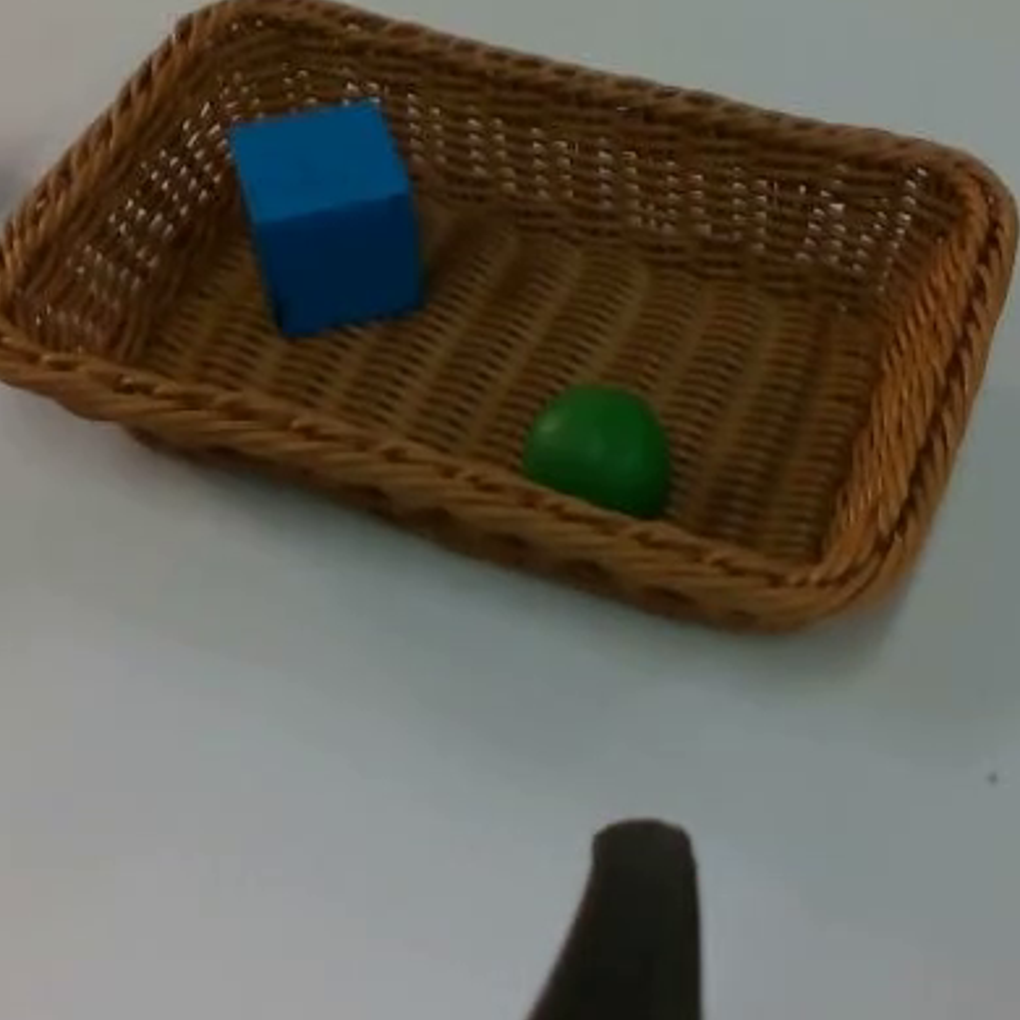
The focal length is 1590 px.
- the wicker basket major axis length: 0.299 metres
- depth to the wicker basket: 0.458 metres
